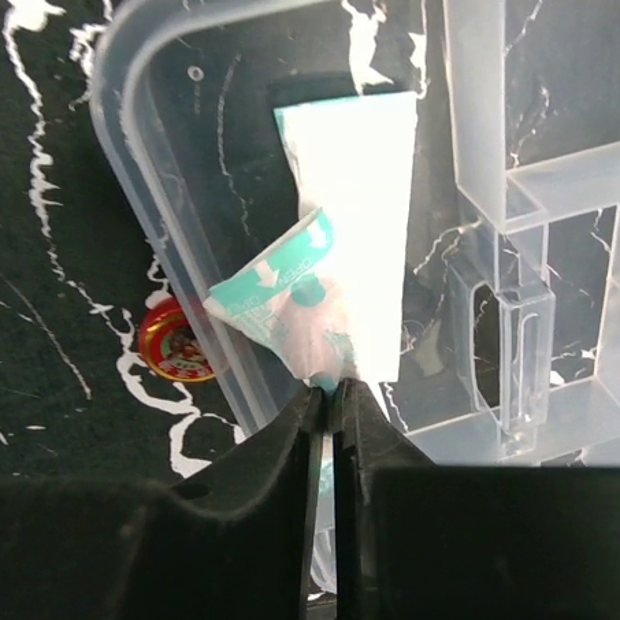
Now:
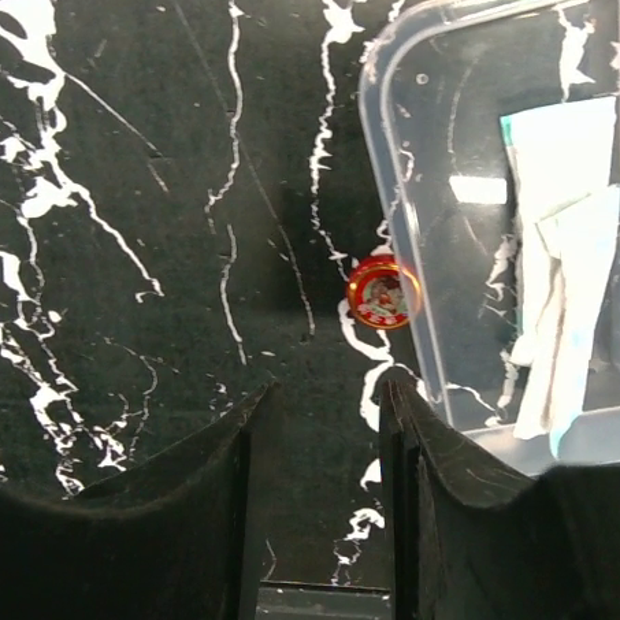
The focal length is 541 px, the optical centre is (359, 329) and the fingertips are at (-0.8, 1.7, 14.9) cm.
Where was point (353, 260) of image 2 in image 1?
[124, 311]
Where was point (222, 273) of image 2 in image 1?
out of view
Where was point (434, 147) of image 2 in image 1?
[204, 168]
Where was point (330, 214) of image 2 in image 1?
[77, 260]
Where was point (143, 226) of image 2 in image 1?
out of view
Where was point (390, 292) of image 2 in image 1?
[194, 342]
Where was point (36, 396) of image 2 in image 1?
out of view
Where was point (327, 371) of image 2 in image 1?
[120, 434]
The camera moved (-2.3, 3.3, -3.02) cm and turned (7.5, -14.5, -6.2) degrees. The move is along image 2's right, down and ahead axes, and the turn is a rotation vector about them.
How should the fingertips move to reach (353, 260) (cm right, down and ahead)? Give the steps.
Same point in image 1: (124, 311)
Lens distortion: small
Without the rotation = (124, 311) rotated by (-7.5, 14.5, 6.2) degrees = (273, 365)
Parallax in y = 365 - 260 = 105 px
Pixels from centre = 365 - 329 = 36 px
Depth = (focal length · move down - pixels from centre · move ahead) / parallax = (541 · 3.3 - 36 · (-3.02)) / 105 = (1785.3 - (-108.72)) / 105 = 1894.02 / 105 = 18.0 cm
Right of the camera = (x - centre x) · depth / focal length = (353 - 359) · 18.0 / 541 = -0.2 cm
Down from the camera = (y - centre y) · depth / focal length = (260 - 329) · 18.0 / 541 = -2.3 cm
From the fingertips = (right, down, depth) - fingertips = (-0.2, -2.3, 18.0) - (-0.8, 1.7, 14.9) = (0.6, -4.0, 3.1) cm
Would closing now pinch that exact spot? no
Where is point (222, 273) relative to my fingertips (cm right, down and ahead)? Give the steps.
Same point in image 1: out of view, so can't triangulate
Estimated depth ≈ 18.6 cm
Right of the camera = (x - centre x) · depth / focal length = (222 - 359) · 18.6 / 541 = -4.7 cm
Down from the camera = (y - centre y) · depth / focal length = (273 - 329) · 18.6 / 541 = -1.9 cm
From the fingertips = (right, down, depth) - fingertips = (-4.7, -1.9, 18.6) - (-0.8, 1.7, 14.9) = (-3.9, -3.6, 3.7) cm
Would closing now pinch that exact spot? no
